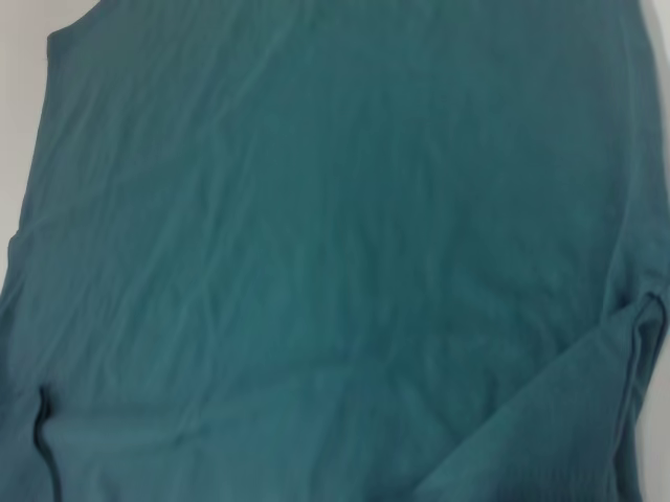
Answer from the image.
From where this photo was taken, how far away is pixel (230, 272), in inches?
14.6 inches or so.

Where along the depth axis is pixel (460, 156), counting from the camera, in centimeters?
29.8 centimeters from the camera.

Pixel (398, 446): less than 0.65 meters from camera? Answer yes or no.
yes

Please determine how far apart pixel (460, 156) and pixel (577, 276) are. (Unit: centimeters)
Around 8.5 centimeters, point to point.

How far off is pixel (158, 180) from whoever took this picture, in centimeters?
Maybe 45.7 centimeters.

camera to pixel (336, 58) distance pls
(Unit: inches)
Around 15.0 inches.

